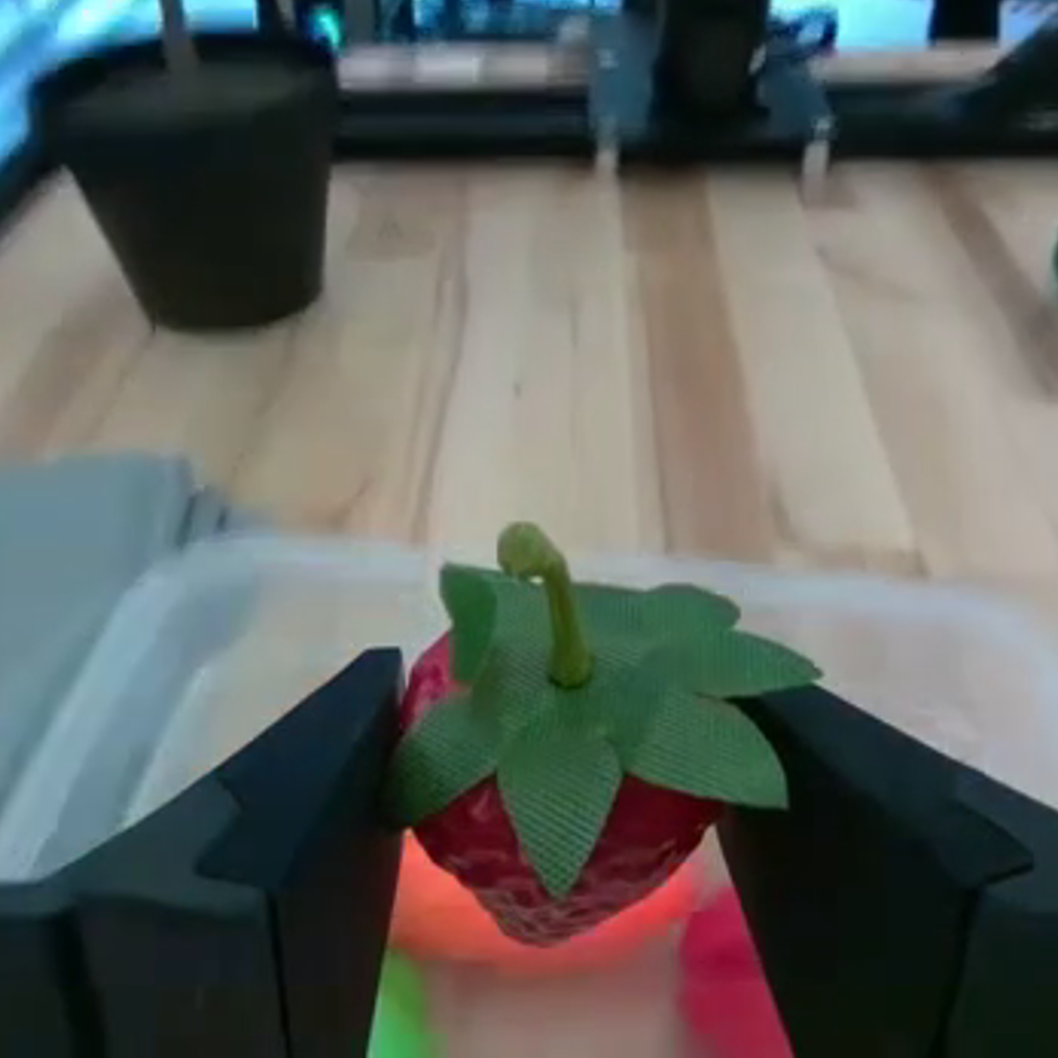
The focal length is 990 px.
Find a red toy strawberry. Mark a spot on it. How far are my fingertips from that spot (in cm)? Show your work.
Where the fingertips would meet: at (549, 694), depth: about 11.0 cm
Red toy strawberry: at (580, 751), depth: about 8.6 cm
Ahead = object depth - fingertip depth = 8.6 - 11.0 = -2.4 cm
Right of the fingertips: about 0.1 cm
Down from the fingertips: about 0.1 cm
Total distance = sqrt(ahead^2 + right^2 + down^2) = sqrt((-2.4)^2 + 0.1^2 + 0.1^2) = 2.4 cm
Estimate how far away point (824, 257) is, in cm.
45.2
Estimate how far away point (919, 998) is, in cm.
6.4
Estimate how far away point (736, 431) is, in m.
0.359
